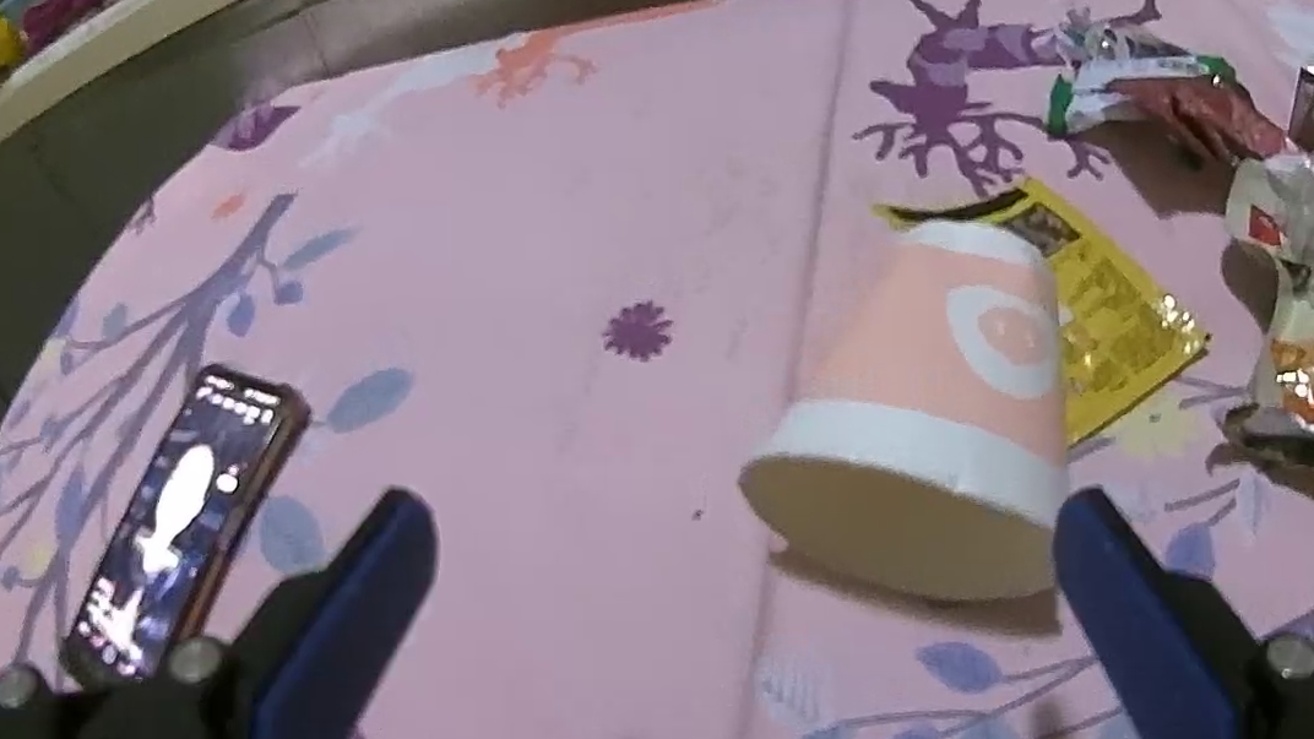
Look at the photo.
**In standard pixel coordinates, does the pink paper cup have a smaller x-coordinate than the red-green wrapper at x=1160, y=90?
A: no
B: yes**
B

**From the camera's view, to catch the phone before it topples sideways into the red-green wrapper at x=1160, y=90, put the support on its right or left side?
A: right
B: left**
A

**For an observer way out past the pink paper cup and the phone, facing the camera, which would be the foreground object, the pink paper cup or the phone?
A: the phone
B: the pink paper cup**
A

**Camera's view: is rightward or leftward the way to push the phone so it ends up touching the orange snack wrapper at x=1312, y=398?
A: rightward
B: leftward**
A

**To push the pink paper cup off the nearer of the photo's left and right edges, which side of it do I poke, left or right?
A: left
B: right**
A

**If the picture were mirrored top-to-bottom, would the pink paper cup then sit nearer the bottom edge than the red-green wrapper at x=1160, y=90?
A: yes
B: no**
B

